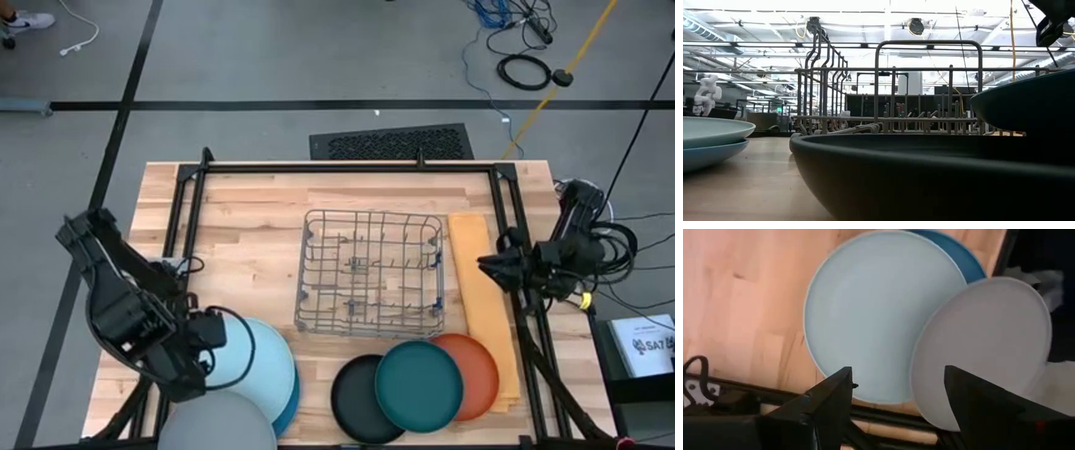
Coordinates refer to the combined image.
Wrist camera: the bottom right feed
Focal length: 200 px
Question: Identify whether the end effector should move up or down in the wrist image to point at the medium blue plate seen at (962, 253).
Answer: up

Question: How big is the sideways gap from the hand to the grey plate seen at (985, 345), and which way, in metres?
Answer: 0.173 m to the right

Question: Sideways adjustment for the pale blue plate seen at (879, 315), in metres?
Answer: 0.013 m to the left

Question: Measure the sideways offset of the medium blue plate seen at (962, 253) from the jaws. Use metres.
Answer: 0.119 m to the right

